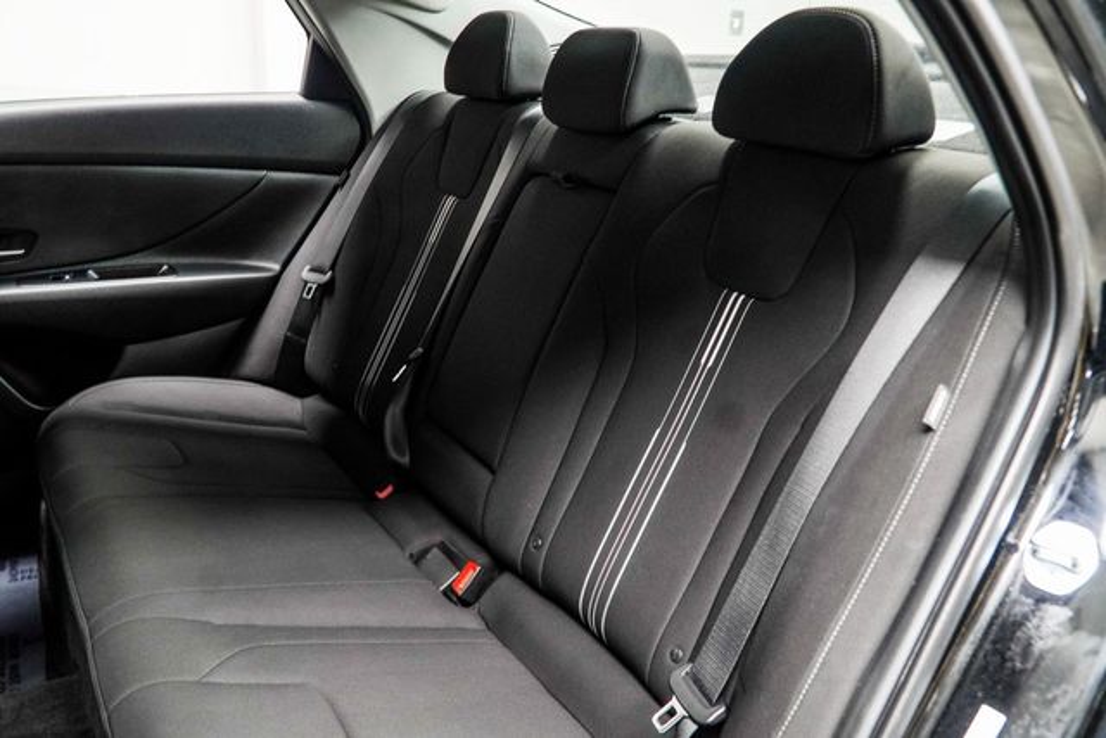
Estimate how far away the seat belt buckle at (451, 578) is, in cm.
111.5
